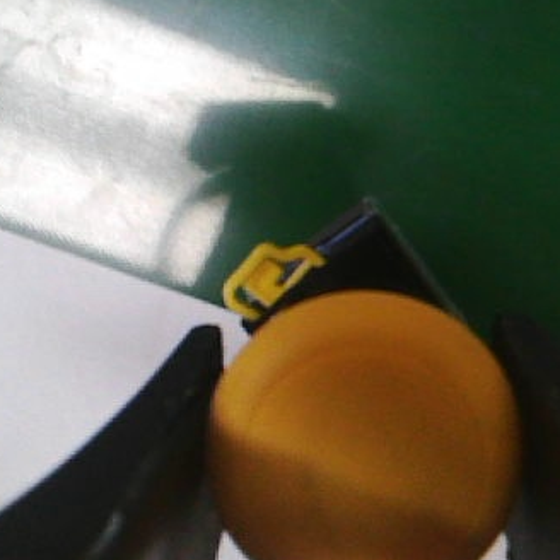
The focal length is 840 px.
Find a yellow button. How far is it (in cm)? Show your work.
Pixel: (364, 446)
Opposite edges: (209, 438), (519, 438)
Apparent span = 519 - 209 = 310 px
Actual span ≈ 3.4 cm
Depth = focal length * actual span / apparent span = 840 * 3.4 / 310 = 9.2 cm
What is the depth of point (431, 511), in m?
0.091
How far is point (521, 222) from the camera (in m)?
0.241
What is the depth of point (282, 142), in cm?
23.4
